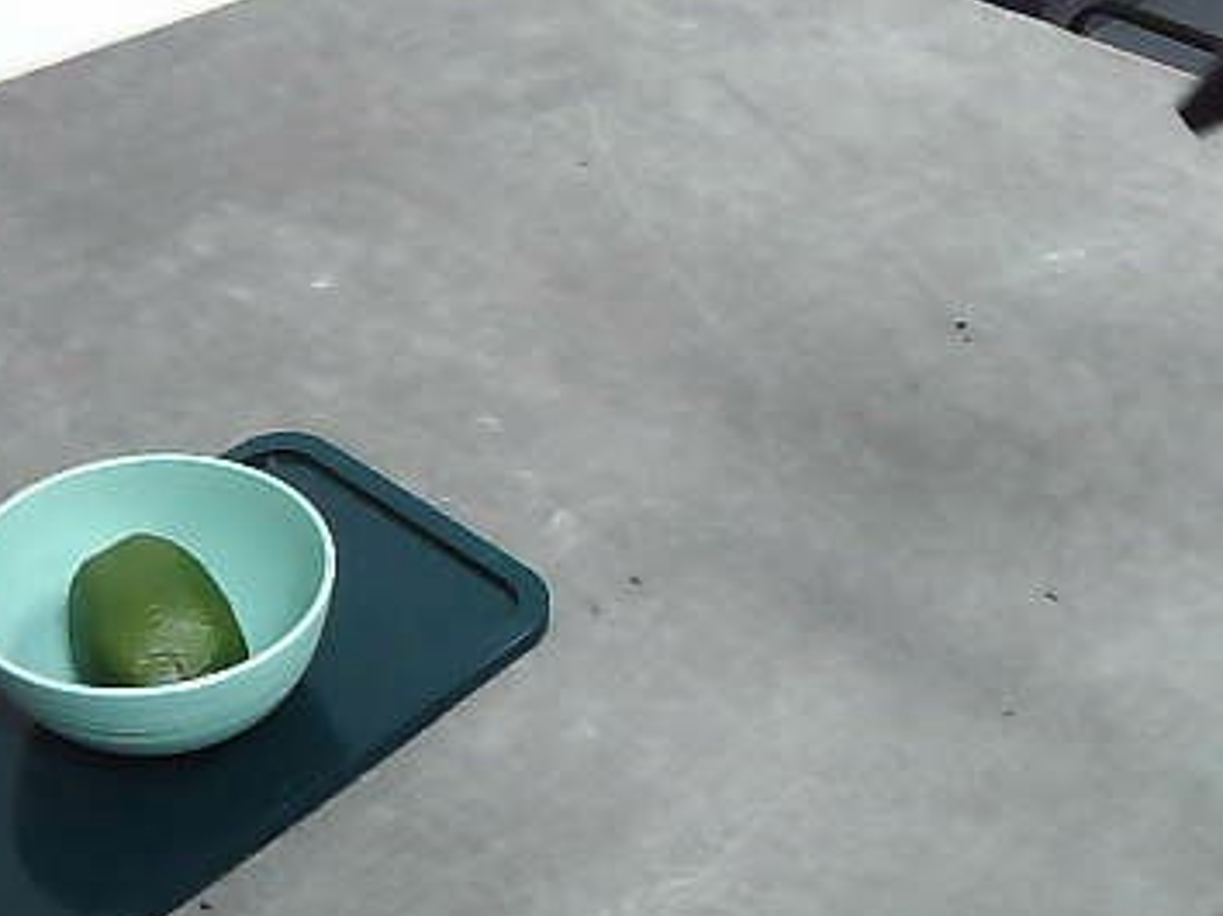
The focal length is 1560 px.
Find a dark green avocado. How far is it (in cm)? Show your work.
Position in the image: (153, 606)
Opposite edges: (69, 625), (222, 595)
Apparent size = sqrt((222 - 69)^2 + (625 - 595)^2) = 156 px
Physical size: about 5.2 cm
Depth = focal length * physical size / apparent size = 1560 * 5.2 / 156 = 52.0 cm
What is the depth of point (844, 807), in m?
0.541
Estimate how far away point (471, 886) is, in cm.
50.8
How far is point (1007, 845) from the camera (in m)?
0.533
